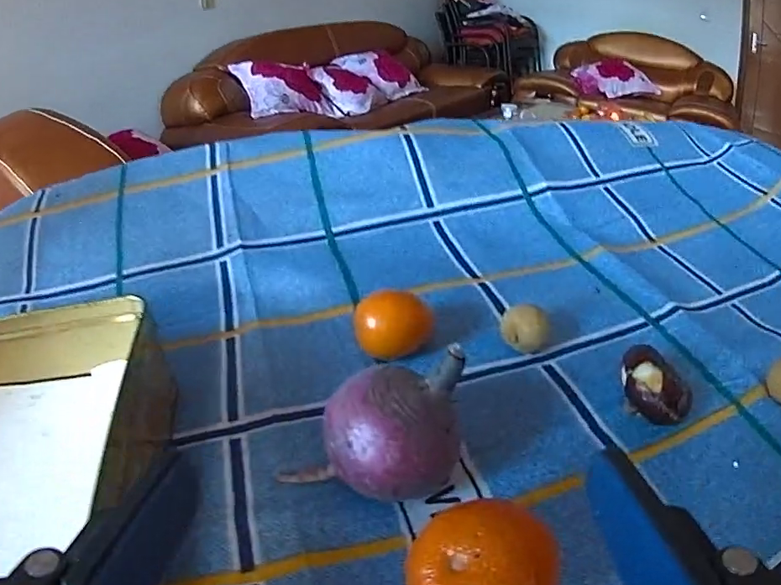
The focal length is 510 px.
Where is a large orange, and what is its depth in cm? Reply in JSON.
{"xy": [481, 571], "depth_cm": 12.5}
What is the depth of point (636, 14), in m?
3.16
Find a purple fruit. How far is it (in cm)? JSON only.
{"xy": [393, 437], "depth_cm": 16.7}
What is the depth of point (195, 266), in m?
0.33
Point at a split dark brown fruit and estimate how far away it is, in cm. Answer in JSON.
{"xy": [655, 384], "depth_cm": 19.4}
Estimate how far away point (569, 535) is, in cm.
16.7
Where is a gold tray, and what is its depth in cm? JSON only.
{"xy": [137, 345], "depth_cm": 19.7}
